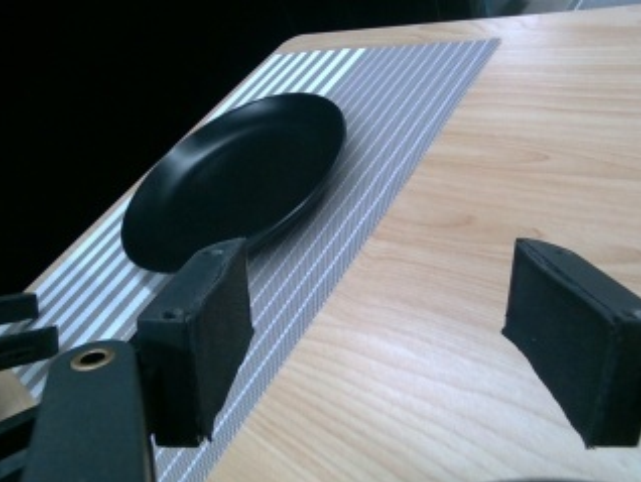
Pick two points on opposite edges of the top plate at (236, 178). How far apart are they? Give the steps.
Actual span ≈ 20.8 cm
Edge pixels: (131, 259), (336, 105)
Span in pixels = √((336 − 131)² + (259 − 105)²) = 256 px
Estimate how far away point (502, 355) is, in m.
0.210
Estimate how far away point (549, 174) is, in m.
0.271
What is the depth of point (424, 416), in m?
0.206
